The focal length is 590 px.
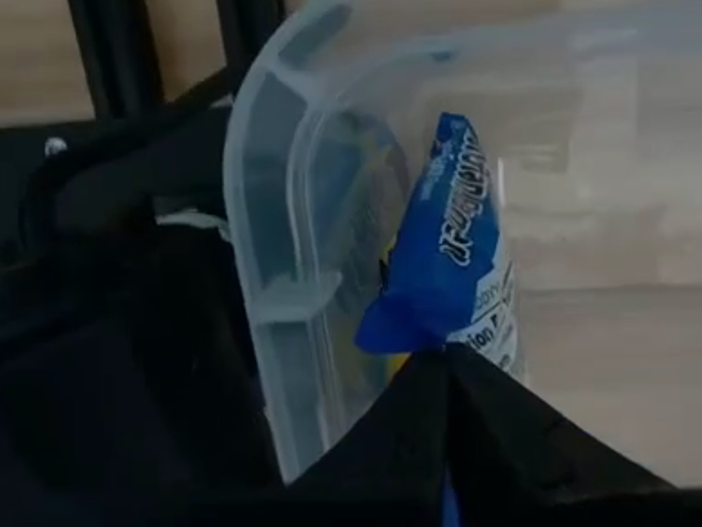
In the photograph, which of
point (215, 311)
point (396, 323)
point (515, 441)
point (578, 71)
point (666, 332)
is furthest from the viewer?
point (666, 332)

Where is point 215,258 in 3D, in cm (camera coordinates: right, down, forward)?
(-4.7, -0.1, 20.7)

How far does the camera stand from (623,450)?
0.888ft

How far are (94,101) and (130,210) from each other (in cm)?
4.5

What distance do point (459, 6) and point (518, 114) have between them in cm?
4.7

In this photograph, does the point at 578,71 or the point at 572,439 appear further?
the point at 578,71

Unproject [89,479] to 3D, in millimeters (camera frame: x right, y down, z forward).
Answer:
(-44, 36, 101)

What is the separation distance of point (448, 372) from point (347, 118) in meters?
0.169

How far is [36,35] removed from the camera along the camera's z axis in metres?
0.249

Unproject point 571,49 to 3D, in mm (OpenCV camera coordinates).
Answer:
(84, -81, 217)

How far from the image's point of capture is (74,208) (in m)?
0.254

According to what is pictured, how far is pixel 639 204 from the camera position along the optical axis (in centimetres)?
23.1

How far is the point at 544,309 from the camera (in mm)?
253

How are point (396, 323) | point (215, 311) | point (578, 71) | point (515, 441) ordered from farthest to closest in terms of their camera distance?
point (578, 71) > point (215, 311) > point (396, 323) > point (515, 441)

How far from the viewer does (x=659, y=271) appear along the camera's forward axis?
23.8 centimetres

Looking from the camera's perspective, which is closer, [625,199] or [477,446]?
[477,446]

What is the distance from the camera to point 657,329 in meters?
0.247

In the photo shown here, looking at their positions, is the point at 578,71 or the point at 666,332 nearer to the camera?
the point at 578,71

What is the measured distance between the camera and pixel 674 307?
242mm

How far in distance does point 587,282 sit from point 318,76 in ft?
0.466

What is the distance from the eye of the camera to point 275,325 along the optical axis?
0.197 m

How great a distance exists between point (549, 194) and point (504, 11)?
2.88 inches

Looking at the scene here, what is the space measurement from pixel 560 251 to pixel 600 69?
0.074m
